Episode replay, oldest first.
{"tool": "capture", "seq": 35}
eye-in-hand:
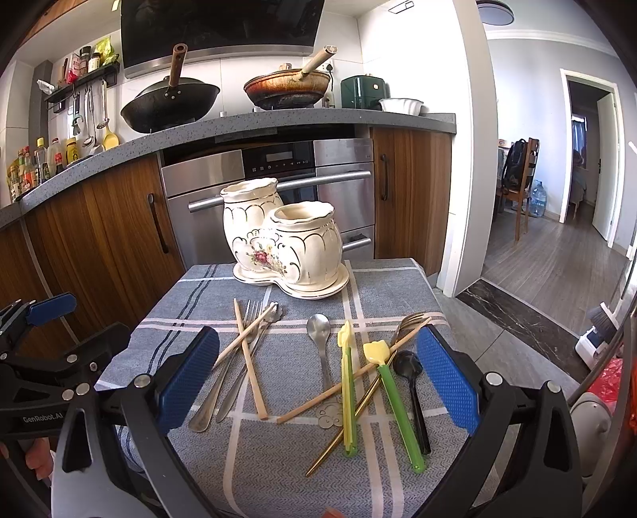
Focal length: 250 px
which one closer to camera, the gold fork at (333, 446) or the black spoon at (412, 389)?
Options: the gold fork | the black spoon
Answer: the gold fork
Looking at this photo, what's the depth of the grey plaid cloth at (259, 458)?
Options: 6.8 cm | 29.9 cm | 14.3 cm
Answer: 14.3 cm
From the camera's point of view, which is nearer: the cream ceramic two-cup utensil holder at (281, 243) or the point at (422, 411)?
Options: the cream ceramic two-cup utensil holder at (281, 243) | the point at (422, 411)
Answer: the point at (422, 411)
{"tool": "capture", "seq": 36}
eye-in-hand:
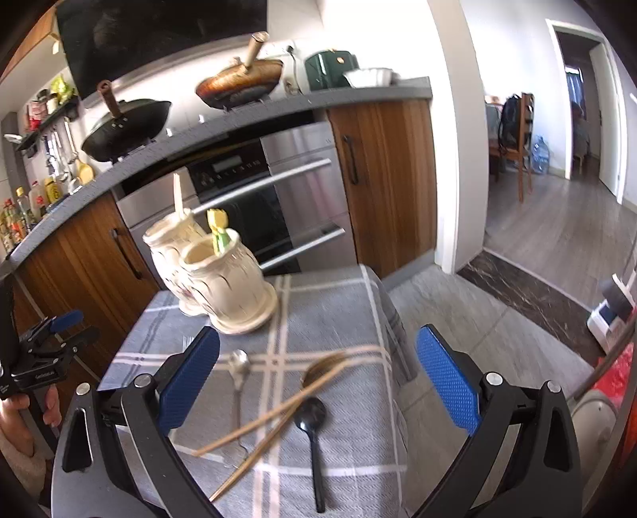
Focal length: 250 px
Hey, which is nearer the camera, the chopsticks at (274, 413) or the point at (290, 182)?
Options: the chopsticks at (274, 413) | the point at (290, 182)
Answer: the chopsticks at (274, 413)
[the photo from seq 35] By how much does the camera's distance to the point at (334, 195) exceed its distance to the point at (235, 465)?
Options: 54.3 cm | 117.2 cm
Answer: 54.3 cm
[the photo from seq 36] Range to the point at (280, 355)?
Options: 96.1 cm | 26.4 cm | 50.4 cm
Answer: 26.4 cm
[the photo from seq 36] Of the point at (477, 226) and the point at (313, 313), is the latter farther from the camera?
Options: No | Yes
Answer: No
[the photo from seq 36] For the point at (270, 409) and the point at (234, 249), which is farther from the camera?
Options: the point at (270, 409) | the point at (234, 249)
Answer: the point at (234, 249)
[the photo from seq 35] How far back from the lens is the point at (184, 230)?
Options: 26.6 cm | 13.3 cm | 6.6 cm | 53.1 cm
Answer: 53.1 cm
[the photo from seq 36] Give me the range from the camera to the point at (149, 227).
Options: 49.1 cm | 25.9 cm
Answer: 49.1 cm
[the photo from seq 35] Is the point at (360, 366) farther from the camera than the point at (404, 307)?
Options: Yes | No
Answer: No
